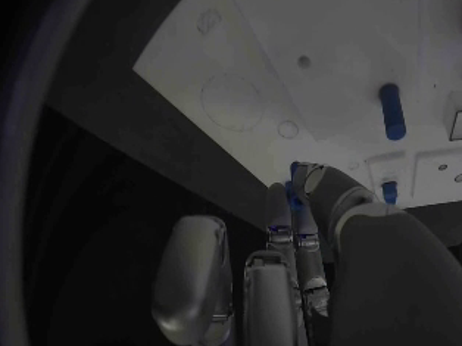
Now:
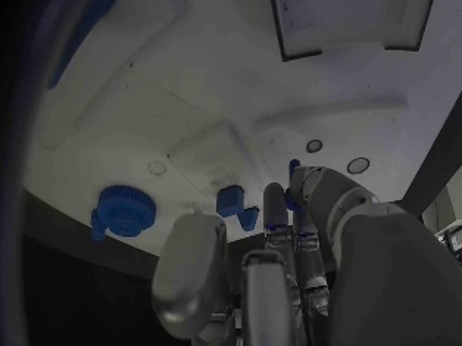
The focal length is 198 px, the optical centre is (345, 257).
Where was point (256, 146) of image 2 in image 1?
[414, 163]
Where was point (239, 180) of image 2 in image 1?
[395, 178]
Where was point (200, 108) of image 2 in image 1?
[396, 143]
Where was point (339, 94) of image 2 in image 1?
[460, 145]
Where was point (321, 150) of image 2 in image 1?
[444, 169]
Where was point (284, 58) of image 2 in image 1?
[449, 138]
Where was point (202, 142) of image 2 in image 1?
[389, 157]
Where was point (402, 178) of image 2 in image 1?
out of view
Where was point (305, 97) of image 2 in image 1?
[445, 145]
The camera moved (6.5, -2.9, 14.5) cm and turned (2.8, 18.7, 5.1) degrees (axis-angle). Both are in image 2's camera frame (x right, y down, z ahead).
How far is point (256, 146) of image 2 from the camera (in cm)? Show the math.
Same point in image 1: (414, 163)
Lens distortion: too large to triangulate
Depth: about 13.0 cm
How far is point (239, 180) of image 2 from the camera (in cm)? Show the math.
Same point in image 1: (395, 178)
Lens distortion: too large to triangulate
Depth: about 15.3 cm
